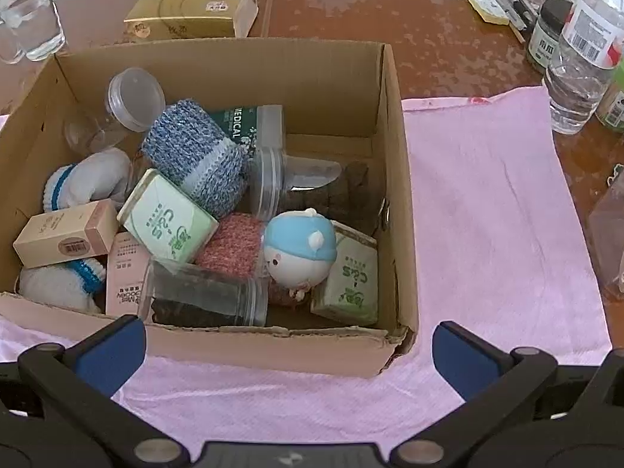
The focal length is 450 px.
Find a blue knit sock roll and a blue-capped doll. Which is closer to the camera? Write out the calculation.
Blue knit sock roll: at (192, 156), depth ≈ 30.0 cm
Blue-capped doll: at (300, 249), depth ≈ 25.7 cm
Compare the depths: 25.7 < 30.0
Answer: blue-capped doll
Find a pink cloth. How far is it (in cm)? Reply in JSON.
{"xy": [486, 192], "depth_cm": 35.9}
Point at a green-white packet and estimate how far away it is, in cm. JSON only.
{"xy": [166, 216], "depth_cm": 29.4}
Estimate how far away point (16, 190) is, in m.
0.303
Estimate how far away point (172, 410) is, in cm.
27.9
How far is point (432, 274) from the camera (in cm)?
32.3
